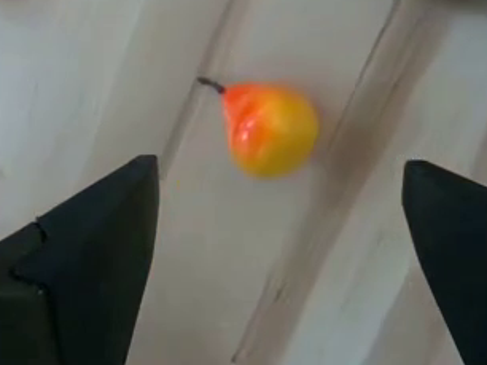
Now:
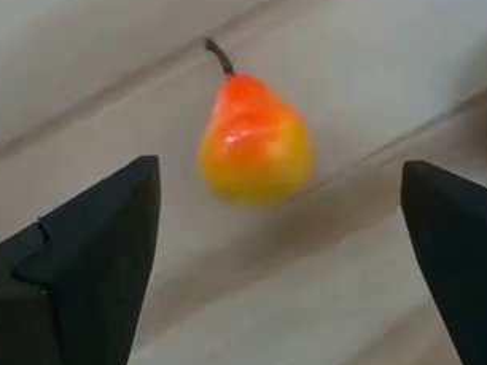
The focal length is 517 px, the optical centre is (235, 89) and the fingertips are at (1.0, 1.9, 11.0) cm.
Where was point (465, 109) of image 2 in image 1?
out of view
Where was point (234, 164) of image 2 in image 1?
[256, 149]
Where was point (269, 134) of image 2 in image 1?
[265, 115]
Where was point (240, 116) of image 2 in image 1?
[242, 114]
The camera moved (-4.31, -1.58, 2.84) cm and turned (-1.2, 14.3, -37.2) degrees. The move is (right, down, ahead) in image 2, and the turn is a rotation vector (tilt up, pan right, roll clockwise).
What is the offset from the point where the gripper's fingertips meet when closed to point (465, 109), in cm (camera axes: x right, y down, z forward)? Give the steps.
In image 1: out of view, so can't triangulate
Depth ≈ 15.5 cm
Right of the camera = (x - centre x) · depth / focal length = (465 - 235) · 15.5 / 517 = 6.9 cm
Down from the camera = (y - centre y) · depth / focal length = (109 - 89) · 15.5 / 517 = 0.6 cm
Offset = (right, down, depth) - fingertips = (6.9, 0.6, 15.5) - (1.0, 1.9, 11.0) = (5.9, -1.3, 4.5) cm
Would closing now pinch that exact spot? no
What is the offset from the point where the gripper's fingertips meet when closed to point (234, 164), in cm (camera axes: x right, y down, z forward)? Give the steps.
In image 1: (256, 149)
Lens distortion: small
Without the rotation = (256, 149) rotated by (1.2, -14.3, 37.2) degrees = (96, 99)
Shift in x = 96 - 234 = -138 px
Pixels from centre = 96 - 235 = -139 px
Depth = (focal length · move right - pixels from centre · move ahead) / shift = (517 · (-4.31) - (-139) · 2.84) / (-138) = (-2228.27 - (-394.76)) / (-138) = -1833.51 / (-138) = 13.3 cm
Right of the camera = (x - centre x) · depth / focal length = (234 - 235) · 13.3 / 517 = 0.0 cm
Down from the camera = (y - centre y) · depth / focal length = (164 - 89) · 13.3 / 517 = 1.9 cm
Offset = (right, down, depth) - fingertips = (0.0, 1.9, 13.3) - (1.0, 1.9, 11.0) = (-1.0, 0.0, 2.3) cm
Would closing now pinch that exact spot? no
